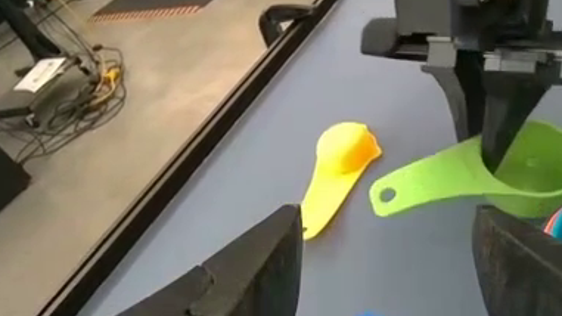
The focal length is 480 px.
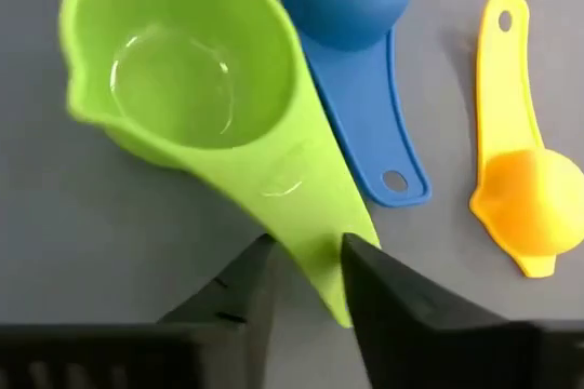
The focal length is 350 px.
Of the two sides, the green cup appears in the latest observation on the left.
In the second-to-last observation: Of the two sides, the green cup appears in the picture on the right.
